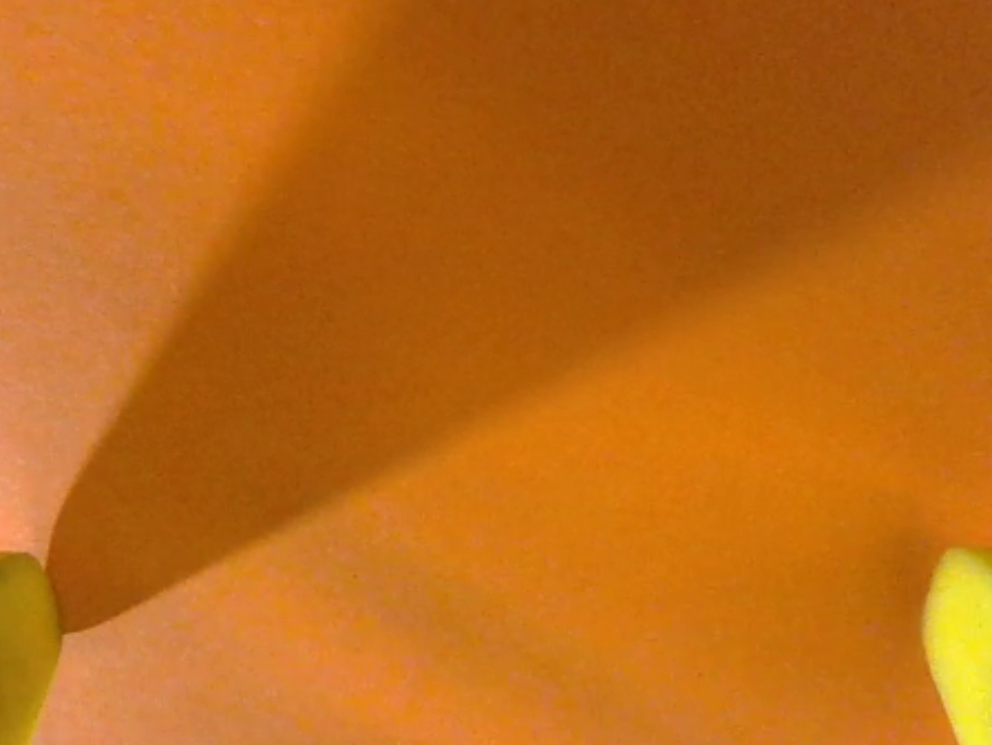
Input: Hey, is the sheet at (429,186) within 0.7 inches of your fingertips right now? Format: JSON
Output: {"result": false}
